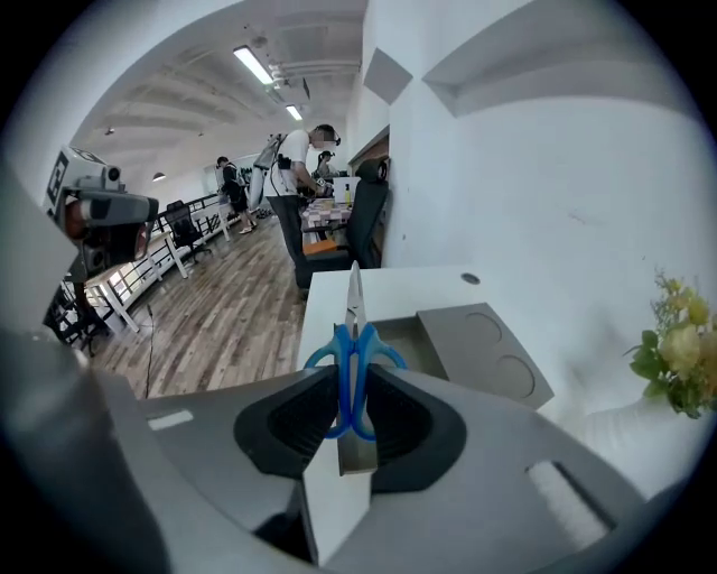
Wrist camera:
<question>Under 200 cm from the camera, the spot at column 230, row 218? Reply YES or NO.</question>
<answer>NO</answer>
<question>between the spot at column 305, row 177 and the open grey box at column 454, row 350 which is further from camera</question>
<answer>the spot at column 305, row 177</answer>
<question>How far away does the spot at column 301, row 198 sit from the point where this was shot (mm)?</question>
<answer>approximately 1625 mm</answer>
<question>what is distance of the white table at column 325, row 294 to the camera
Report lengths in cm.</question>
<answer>approximately 45.6 cm</answer>
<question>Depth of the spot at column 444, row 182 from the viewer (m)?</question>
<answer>approximately 0.686 m</answer>
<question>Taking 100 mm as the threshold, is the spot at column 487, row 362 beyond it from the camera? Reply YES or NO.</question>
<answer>YES</answer>
